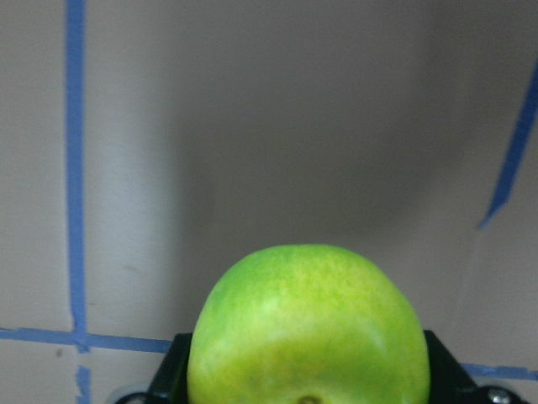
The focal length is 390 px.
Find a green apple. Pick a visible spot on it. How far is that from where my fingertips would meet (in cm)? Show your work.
Where the fingertips would meet: pixel (301, 343), depth ≈ 16.0 cm
Green apple: pixel (303, 324), depth ≈ 12.2 cm
Ahead = object depth − fingertip depth = 12.2 − 16.0 = -3.8 cm
Right of the fingertips ≈ -0.2 cm
Down from the fingertips ≈ -2.0 cm
Distance = √(ahead² + right² + down²) = √((-3.8)² + (-0.2)² + (-2.0)²) = 4.3 cm
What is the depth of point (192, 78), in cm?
21.0
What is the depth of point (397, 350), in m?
0.12
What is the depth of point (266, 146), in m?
0.22
